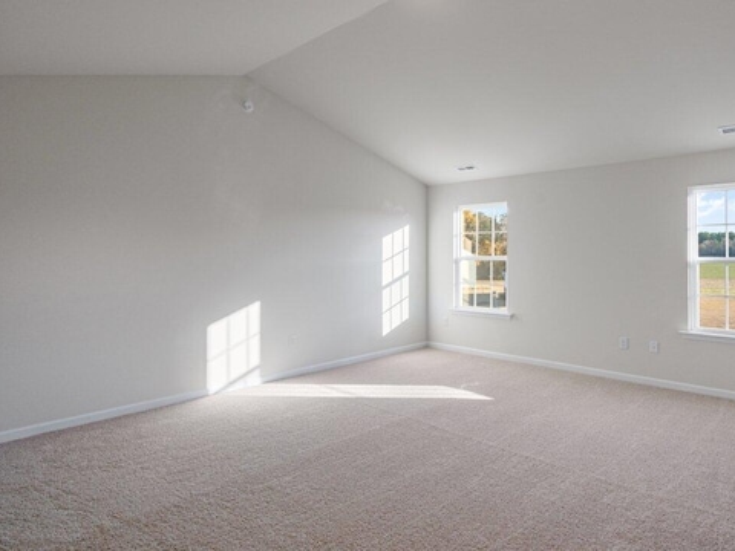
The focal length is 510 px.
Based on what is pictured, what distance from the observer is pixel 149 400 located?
14.6ft

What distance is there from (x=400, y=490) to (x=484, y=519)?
52 centimetres

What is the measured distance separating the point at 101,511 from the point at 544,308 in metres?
4.56

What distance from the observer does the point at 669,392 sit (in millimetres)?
4506

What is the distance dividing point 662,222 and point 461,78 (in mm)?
2393

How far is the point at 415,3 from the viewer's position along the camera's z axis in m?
3.42

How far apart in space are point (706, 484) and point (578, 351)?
107 inches

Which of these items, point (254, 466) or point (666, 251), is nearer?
point (254, 466)

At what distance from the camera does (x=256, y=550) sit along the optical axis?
2291 millimetres

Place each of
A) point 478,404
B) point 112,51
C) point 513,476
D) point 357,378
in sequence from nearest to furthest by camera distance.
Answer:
point 513,476 → point 112,51 → point 478,404 → point 357,378

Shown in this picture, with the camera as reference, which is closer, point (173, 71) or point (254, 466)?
point (254, 466)

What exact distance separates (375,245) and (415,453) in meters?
3.36

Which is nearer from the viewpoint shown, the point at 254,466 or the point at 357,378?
the point at 254,466

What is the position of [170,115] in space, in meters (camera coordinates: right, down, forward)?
(-1.68, -1.38, 4.54)

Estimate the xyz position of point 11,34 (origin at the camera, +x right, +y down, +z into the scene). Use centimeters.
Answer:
(-201, -137, 306)

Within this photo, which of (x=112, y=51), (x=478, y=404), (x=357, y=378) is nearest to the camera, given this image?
(x=112, y=51)

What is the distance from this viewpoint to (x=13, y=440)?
3.80 meters

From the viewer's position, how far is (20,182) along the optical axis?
3.83m

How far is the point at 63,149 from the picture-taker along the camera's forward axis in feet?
13.1

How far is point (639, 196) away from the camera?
4.81 meters

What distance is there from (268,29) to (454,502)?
11.0 feet

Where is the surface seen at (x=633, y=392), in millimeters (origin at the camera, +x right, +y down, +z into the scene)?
(2490, 1097, 4544)

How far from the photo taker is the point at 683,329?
454 centimetres
